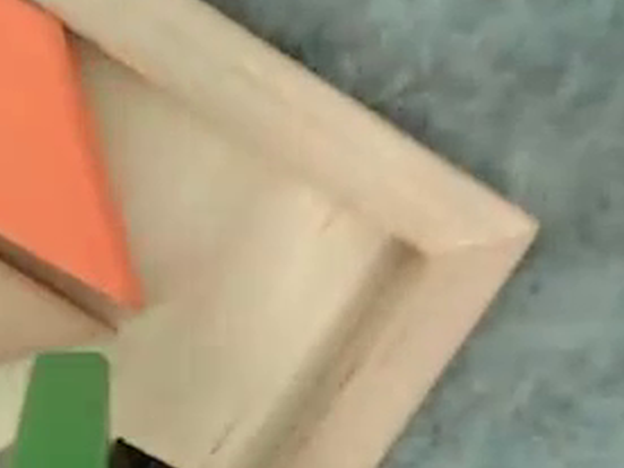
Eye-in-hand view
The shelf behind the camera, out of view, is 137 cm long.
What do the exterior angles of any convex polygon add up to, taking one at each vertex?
They always add up to 360 degrees.

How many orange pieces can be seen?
Just one

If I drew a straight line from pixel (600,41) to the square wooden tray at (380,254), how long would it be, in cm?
My estimate is 3.4 cm.

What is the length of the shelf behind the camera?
137 cm

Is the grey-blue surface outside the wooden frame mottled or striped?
Mottled

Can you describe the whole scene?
A corner of a shallow, pale wooden tray rests on a mottled grey-blue surface. An orange piece with a pointed corner sits inside it at the left, with a pale wood-toned area just below. A green, rounded-tip object and something small and black appear at the bottom left.

